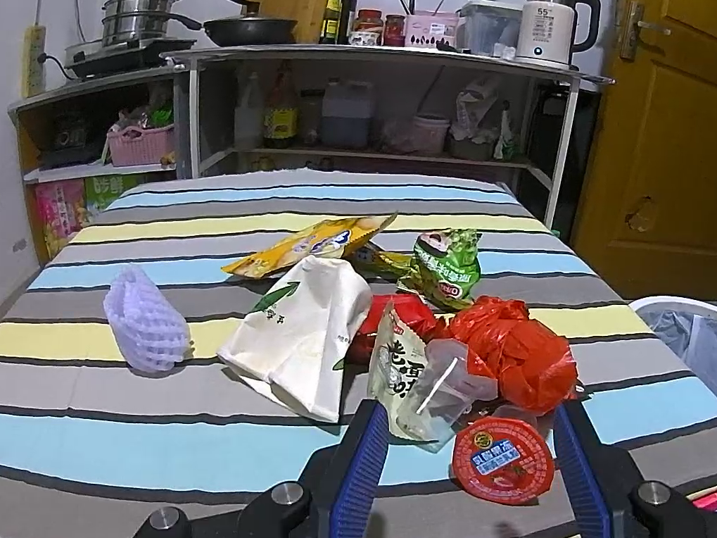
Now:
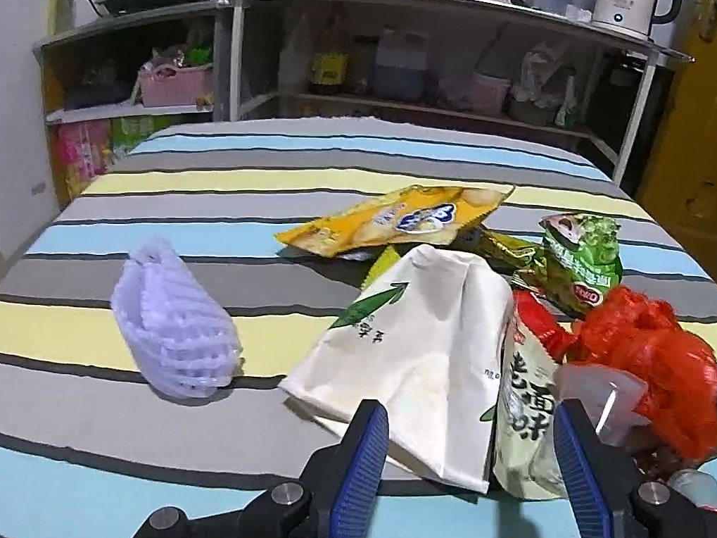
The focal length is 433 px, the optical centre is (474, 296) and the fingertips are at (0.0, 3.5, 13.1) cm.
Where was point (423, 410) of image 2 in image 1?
[304, 367]
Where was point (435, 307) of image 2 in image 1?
[318, 299]
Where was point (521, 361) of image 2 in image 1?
[399, 346]
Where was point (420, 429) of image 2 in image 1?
[301, 381]
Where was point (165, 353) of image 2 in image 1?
[139, 335]
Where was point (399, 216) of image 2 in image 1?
[311, 244]
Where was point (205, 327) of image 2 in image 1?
[166, 320]
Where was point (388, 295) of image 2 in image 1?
[286, 290]
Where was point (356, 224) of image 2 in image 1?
[280, 254]
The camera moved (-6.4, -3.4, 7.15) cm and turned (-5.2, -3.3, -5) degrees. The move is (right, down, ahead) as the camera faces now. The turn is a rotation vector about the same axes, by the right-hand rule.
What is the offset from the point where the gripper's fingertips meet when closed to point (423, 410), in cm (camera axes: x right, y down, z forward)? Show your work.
Match in image 1: (304, 367)
Lens distortion: small
Corrected for the turn = (304, 367) rotated by (5.2, 3.3, 5) degrees = (330, 313)
Shift in y = 313 - 410 = -97 px
Pixels from centre = 313 - 296 = 17 px
Depth = (focal length * move down - pixels from centre * move ahead) / shift = (433 * (-3.4) - 17 * 7.15) / (-97) = (-1472.2 - 121.55) / (-97) = -1593.75 / (-97) = 16.4 cm
Right of the camera = (x - centre x) * depth / focal length = (423 - 474) * 16.4 / 433 = -1.9 cm
Down from the camera = (y - centre y) * depth / focal length = (410 - 296) * 16.4 / 433 = 4.3 cm
From the fingertips = (right, down, depth) - fingertips = (-1.9, 4.3, 16.4) - (0.0, 3.5, 13.1) = (-1.9, 0.8, 3.3) cm
Would closing now pinch that exact spot? no
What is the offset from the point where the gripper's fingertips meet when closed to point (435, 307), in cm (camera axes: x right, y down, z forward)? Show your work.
Match in image 1: (318, 299)
Lens distortion: too large to triangulate
Estimated depth ≈ 17.6 cm
Right of the camera = (x - centre x) * depth / focal length = (435 - 474) * 17.6 / 433 = -1.6 cm
Down from the camera = (y - centre y) * depth / focal length = (307 - 296) * 17.6 / 433 = 0.4 cm
From the fingertips = (right, down, depth) - fingertips = (-1.6, 0.4, 17.6) - (0.0, 3.5, 13.1) = (-1.6, -3.1, 4.5) cm
Would closing now pinch that exact spot? no
